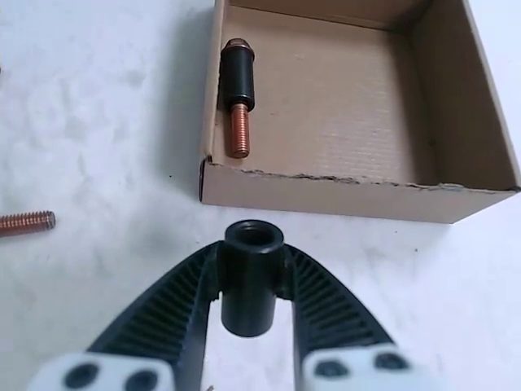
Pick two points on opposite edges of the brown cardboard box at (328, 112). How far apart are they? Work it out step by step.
Actual size ≈ 15.1 cm
Opposite edges: (204, 112), (501, 112)
Size in the image = 501 - 204 = 297 px
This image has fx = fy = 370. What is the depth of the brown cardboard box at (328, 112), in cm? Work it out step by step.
Depth = focal length * actual size / size in the image = 370 * 15.1 / 297 = 18.8 cm
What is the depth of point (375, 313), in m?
0.190
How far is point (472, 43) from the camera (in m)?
0.210
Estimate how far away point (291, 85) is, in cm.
23.4
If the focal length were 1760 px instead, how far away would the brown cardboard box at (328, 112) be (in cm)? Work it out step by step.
Depth = focal length * actual size / size in the image = 1760 * 15.1 / 297 = 89.5 cm
